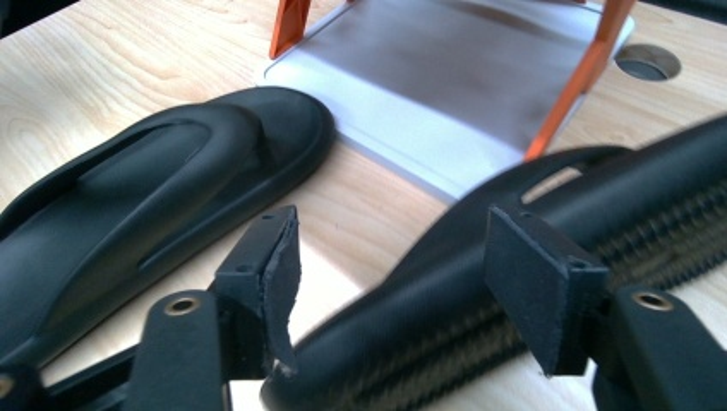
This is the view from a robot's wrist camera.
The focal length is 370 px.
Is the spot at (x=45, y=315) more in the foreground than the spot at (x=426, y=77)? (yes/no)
Yes.
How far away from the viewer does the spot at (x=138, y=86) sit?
34.8 cm.
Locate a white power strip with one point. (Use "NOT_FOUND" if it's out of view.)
NOT_FOUND
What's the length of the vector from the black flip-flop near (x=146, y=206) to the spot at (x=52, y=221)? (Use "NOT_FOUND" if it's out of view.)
8.2 cm.
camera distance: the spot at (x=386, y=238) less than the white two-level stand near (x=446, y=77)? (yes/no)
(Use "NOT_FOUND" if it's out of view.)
Yes.
